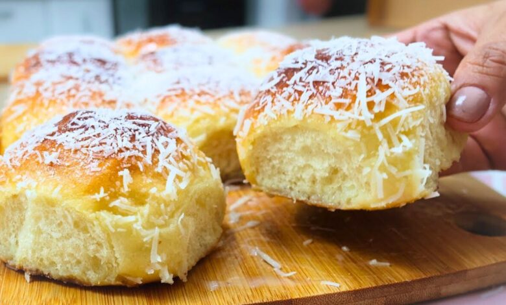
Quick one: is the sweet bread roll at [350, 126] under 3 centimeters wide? No.
